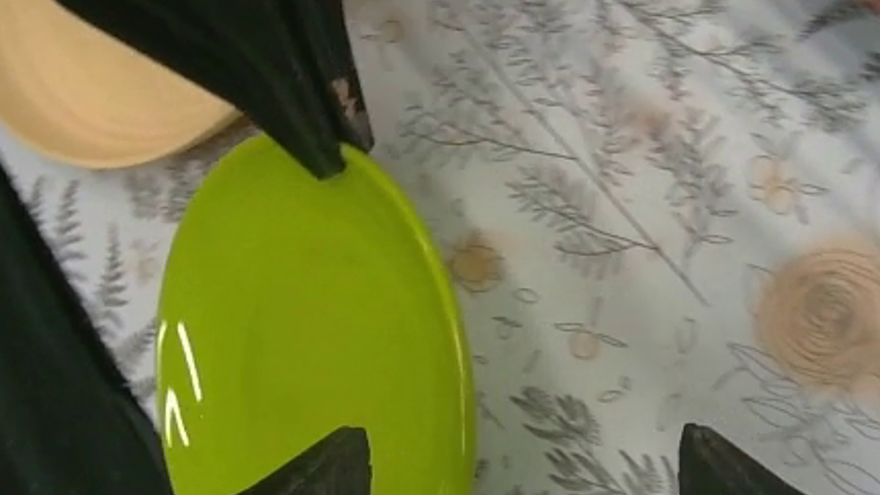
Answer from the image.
### What direction, left or right, puts the gripper in line with the tan-yellow plate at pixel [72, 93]?
left

### how far in front of the tool tip is the tan-yellow plate, along the approach
Give it in cm.
20.6

